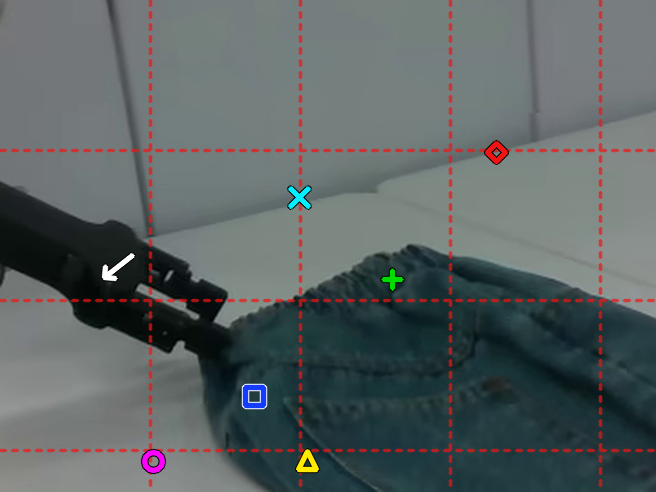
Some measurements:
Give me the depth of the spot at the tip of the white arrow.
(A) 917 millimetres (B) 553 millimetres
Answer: B
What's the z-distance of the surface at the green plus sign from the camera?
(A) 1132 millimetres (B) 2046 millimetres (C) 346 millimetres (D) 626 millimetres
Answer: D
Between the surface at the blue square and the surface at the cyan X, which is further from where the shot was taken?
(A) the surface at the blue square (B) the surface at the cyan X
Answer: B
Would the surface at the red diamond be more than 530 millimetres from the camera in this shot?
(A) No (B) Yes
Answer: B
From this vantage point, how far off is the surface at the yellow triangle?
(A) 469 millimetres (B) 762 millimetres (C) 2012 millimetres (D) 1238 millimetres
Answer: A
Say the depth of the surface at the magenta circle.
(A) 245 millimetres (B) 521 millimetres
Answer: B
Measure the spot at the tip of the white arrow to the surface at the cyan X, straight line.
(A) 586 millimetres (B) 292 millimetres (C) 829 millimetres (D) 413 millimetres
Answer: D
